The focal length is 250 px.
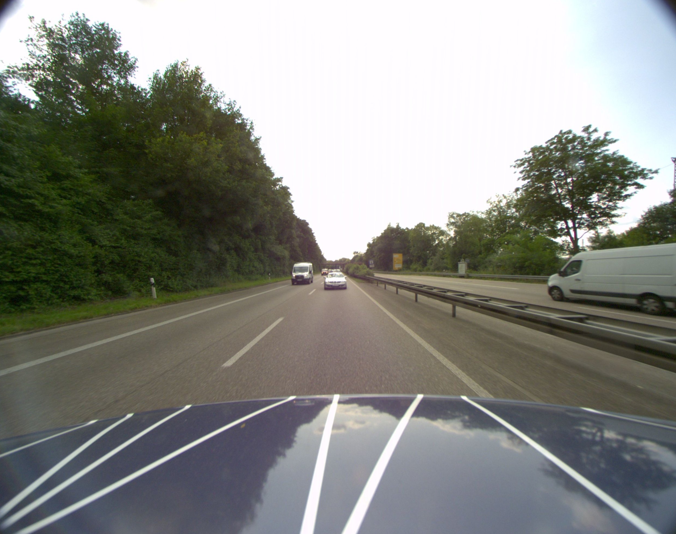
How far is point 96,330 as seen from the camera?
756cm

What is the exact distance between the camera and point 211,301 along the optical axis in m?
14.4

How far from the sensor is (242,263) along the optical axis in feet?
102

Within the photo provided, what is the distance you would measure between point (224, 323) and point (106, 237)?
10.0 m

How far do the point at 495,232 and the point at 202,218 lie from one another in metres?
54.1

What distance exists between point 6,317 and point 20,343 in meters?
3.20

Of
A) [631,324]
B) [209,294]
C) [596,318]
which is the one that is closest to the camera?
[631,324]

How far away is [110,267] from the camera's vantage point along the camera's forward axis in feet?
42.4

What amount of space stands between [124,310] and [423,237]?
222ft

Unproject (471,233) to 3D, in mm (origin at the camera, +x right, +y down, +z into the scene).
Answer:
(23982, -6055, 44717)

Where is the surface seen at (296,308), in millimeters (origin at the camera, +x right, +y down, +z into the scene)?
(-1841, 1844, 10955)

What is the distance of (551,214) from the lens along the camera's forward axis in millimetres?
20200

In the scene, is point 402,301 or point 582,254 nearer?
point 402,301

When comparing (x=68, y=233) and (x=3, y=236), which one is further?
(x=68, y=233)

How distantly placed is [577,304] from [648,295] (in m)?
3.68

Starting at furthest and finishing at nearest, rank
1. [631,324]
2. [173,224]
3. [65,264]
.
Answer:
[173,224] → [65,264] → [631,324]

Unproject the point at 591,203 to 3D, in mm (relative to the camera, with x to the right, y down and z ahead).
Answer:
(21929, -5475, 21564)

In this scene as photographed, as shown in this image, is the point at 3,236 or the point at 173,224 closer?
the point at 3,236

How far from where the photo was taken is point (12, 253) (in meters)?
8.41

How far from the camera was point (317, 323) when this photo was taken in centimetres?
774

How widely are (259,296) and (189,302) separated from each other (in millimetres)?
4149

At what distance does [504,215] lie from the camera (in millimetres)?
51727

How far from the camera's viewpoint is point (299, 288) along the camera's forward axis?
75.5ft
